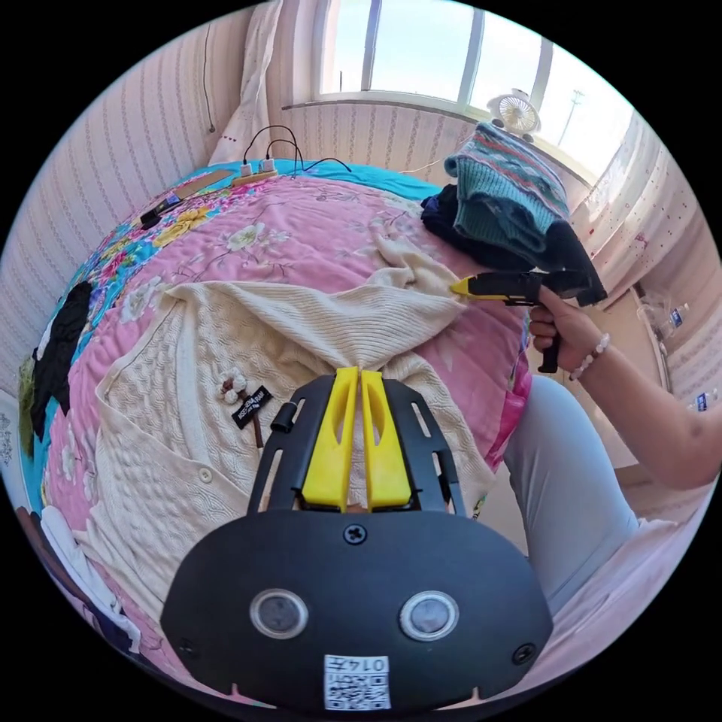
point (247,215) depth from viewpoint (cm) ... 44.8
Euclidean distance point (501,388) to point (247,215) (cm) ... 73.4
depth separation point (501,388) to point (418,239) (cm) ... 11.5
camera range to point (223,480) (cm) ... 19.8
range to point (498,341) (cm) ... 32.7
